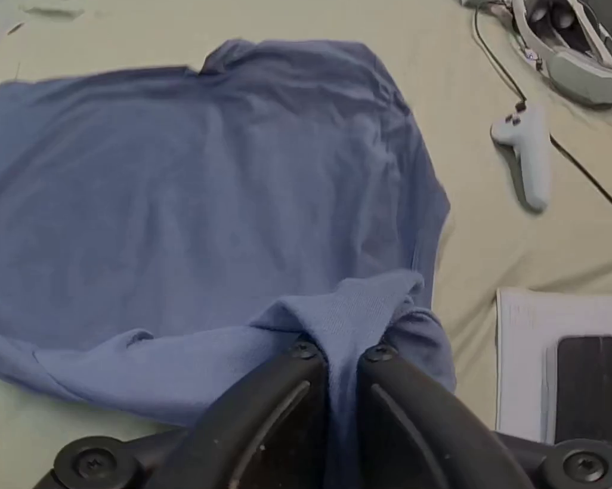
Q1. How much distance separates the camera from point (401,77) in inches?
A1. 14.5

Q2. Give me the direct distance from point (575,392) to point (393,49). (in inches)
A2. 17.7

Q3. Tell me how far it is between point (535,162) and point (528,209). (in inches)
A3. 1.9

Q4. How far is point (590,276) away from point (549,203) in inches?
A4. 3.5

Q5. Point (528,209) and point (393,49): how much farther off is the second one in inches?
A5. 4.4

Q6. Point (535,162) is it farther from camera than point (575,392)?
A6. Yes.

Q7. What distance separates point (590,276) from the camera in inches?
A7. 9.8

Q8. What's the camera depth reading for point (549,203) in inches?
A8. 11.2

